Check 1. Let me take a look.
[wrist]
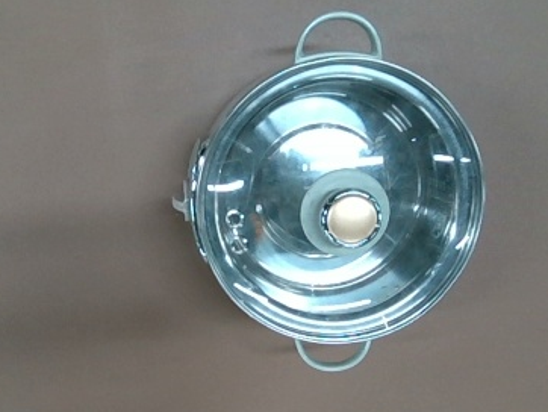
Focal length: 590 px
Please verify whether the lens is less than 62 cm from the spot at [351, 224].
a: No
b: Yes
b

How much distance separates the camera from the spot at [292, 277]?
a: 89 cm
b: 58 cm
b

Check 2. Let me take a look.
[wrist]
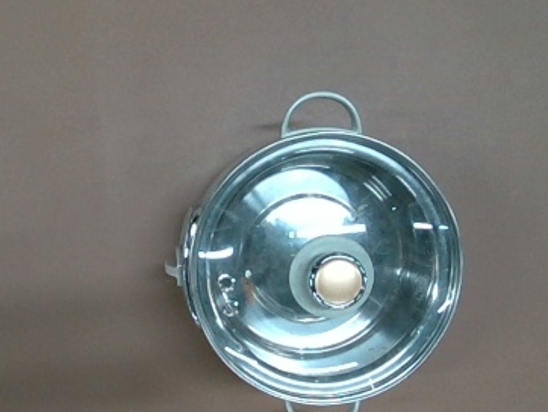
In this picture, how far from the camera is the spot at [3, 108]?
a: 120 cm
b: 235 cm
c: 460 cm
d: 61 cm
d

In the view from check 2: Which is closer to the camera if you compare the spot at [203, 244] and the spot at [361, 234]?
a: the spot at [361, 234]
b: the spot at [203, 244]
b

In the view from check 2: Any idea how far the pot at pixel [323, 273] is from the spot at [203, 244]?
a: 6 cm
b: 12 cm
b

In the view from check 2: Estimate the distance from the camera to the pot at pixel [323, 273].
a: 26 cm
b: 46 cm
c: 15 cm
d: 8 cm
b

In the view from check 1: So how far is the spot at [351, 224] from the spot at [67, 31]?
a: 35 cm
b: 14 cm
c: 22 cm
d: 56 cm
a

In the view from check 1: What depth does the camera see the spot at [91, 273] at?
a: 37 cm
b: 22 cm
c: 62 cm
c

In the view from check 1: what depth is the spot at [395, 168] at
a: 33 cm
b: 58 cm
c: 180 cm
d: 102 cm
b

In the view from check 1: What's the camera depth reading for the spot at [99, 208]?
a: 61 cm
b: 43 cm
a

